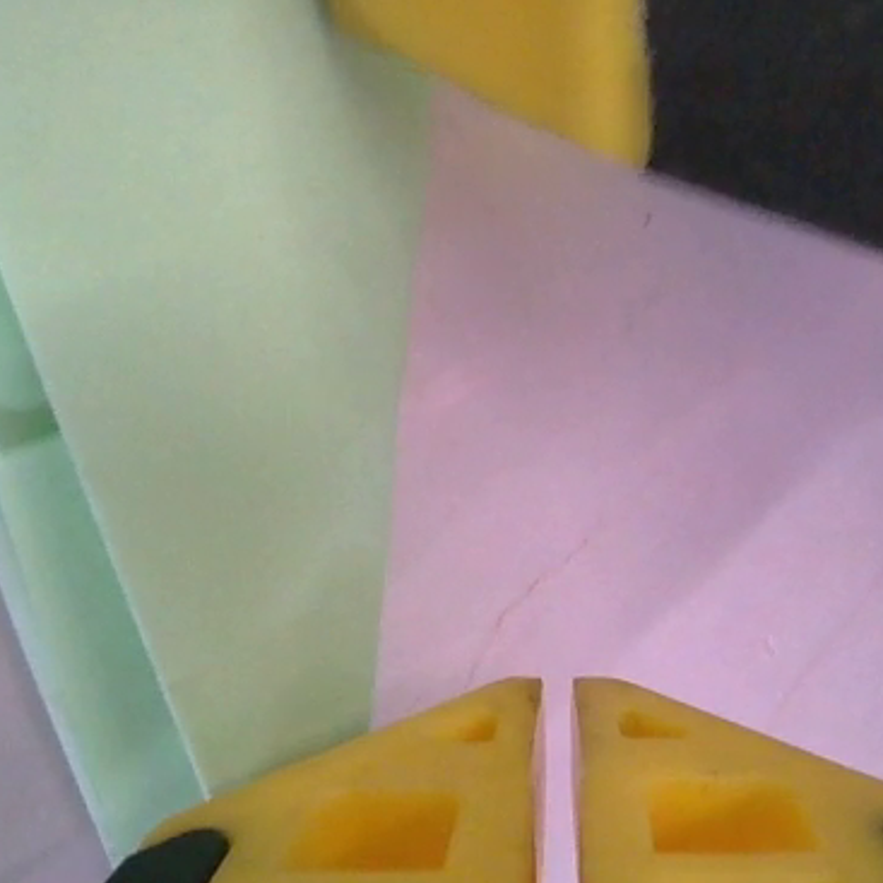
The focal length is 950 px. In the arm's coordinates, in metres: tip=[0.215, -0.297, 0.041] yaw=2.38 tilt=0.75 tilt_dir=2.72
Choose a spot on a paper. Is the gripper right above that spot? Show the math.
Paper: pixel (191, 164)
Going straight down, the gripper lands at: (414, 633)
Offset right in the picture ≈ -0.022 m
Offset up in the picture ≈ 0.055 m
Picture right, in the arm's axes = (cos(yaw), sin(yaw)) = (cos(2.38), sin(2.38)) = (-0.724, 0.690)
Picture up, in the arm's axes = (-sin(yaw), cos(yaw)) = (-0.690, -0.724)
Move = offset right * picture right + offset up * picture up = -0.022 * (-0.724, 0.690) + 0.055 * (-0.690, -0.724) = (-0.022, -0.055) m
Target = tip + move = (0.215, -0.297) + (-0.022, -0.055) = (0.193, -0.352) m
Distance to move = sqrt((-0.022)^2 + (-0.055)^2) = 0.059 m
Lined up (within 0.02 m)? 0.059 >= 0.02, so no
